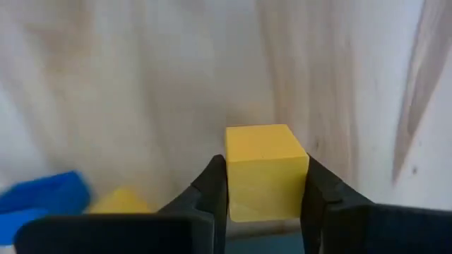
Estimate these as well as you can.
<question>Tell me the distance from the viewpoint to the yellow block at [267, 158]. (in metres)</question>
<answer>0.08</answer>
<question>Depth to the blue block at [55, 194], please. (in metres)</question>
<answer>0.12</answer>
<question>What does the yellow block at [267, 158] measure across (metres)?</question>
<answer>0.03</answer>
